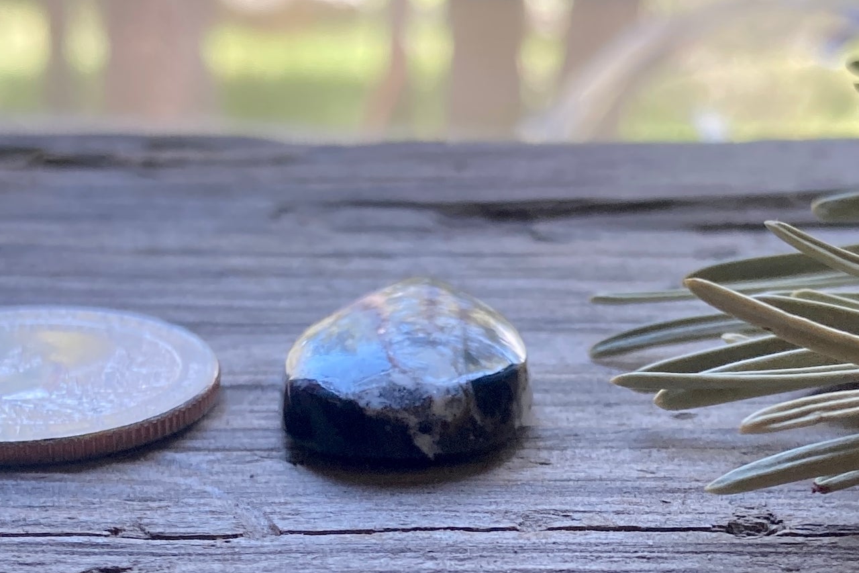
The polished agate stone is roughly 0.6 inches across.
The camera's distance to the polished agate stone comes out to 3.7 inches.
